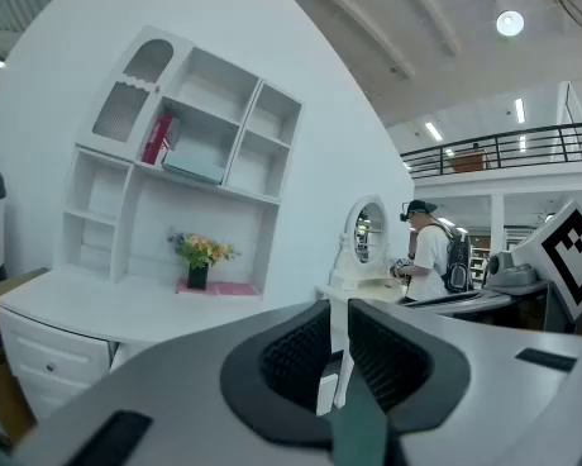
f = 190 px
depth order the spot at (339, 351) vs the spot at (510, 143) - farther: spot at (510, 143)
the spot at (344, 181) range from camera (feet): 5.0
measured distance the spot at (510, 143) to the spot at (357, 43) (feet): 15.3
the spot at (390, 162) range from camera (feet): 6.1
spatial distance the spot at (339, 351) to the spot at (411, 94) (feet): 20.6
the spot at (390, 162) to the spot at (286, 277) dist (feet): 5.5
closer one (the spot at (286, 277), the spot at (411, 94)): spot at (286, 277)
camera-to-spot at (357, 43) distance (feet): 11.0
